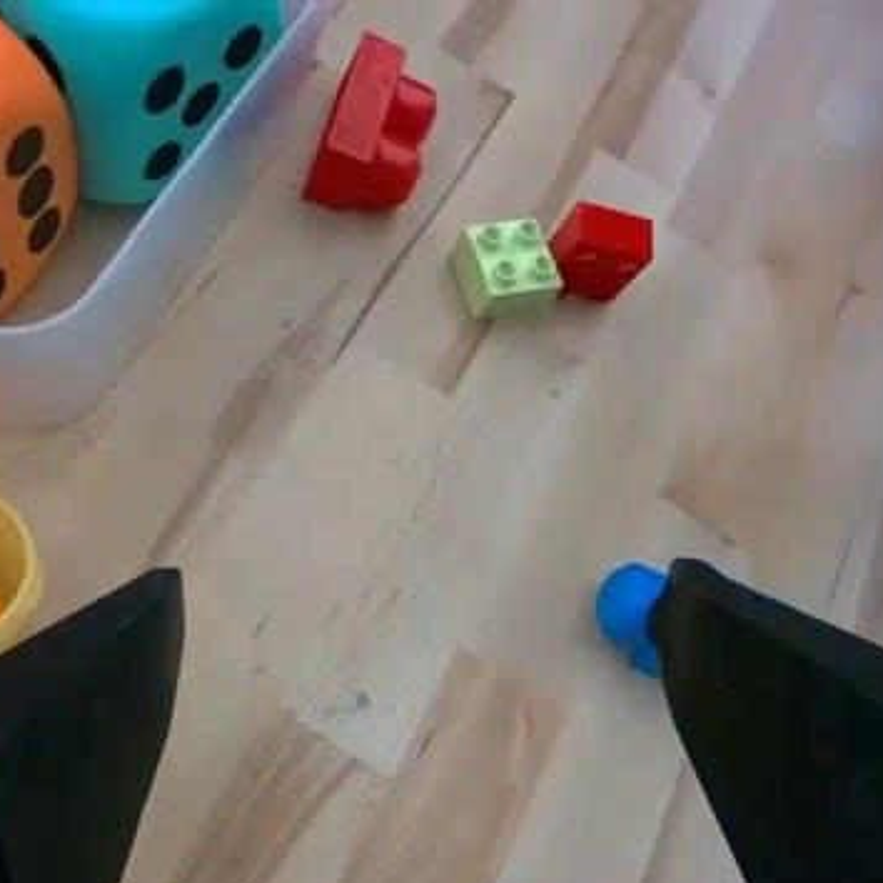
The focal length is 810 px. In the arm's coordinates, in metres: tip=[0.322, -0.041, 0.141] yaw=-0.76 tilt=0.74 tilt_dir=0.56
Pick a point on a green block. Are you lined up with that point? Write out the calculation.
Green block: pixel (505, 270)
Going straight down, the gripper lands at: (266, 694)
Error right in the picture ~ 0.082 m
Error up in the picture ~ 0.154 m
Picture right, in the arm's axes = (cos(yaw), sin(yaw)) = (cos(-0.76), sin(-0.76)) = (0.725, -0.689)
Picture up, in the arm's axes = (-sin(yaw), cos(yaw)) = (0.689, 0.725)
Move = error right * picture right + error up * picture up = 0.082 * (0.725, -0.689) + 0.154 * (0.689, 0.725) = (0.166, 0.055) m
New position = tip + move = (0.322, -0.041) + (0.166, 0.055) = (0.488, 0.014) m
Length of the move = sqrt(0.166**2 + 0.055**2) = 0.175 m
Lined up (within 0.02 m)? 0.175 >= 0.02, so no
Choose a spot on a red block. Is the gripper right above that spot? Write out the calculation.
Red block: pixel (382, 110)
Going straight down, the gripper lands at: (266, 694)
Error right in the picture ~ 0.033 m
Error up in the picture ~ 0.212 m
Picture right, in the arm's axes = (cos(yaw), sin(yaw)) = (cos(-0.76), sin(-0.76)) = (0.725, -0.689)
Picture up, in the arm's axes = (-sin(yaw), cos(yaw)) = (0.689, 0.725)
Move = error right * picture right + error up * picture up = 0.033 * (0.725, -0.689) + 0.212 * (0.689, 0.725) = (0.170, 0.131) m
New position = tip + move = (0.322, -0.041) + (0.170, 0.131) = (0.492, 0.090) m
Length of the move = sqrt(0.170**2 + 0.131**2) = 0.215 m
Lined up (within 0.02 m)? 0.215 >= 0.02, so no
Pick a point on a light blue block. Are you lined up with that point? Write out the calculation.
Light blue block: pixel (155, 61)
Going straight down, the gripper lands at: (266, 694)
Error right in the picture ~ -0.049 m
Error up in the picture ~ 0.173 m
Picture right, in the arm's axes = (cos(yaw), sin(yaw)) = (cos(-0.76), sin(-0.76)) = (0.725, -0.689)
Picture up, in the arm's axes = (-sin(yaw), cos(yaw)) = (0.689, 0.725)
Move = error right * picture right + error up * picture up = -0.049 * (0.725, -0.689) + 0.173 * (0.689, 0.725) = (0.084, 0.159) m
New position = tip + move = (0.322, -0.041) + (0.084, 0.159) = (0.406, 0.118) m
Length of the move = sqrt(0.084**2 + 0.159**2) = 0.180 m
Lined up (within 0.02 m)? 0.180 >= 0.02, so no
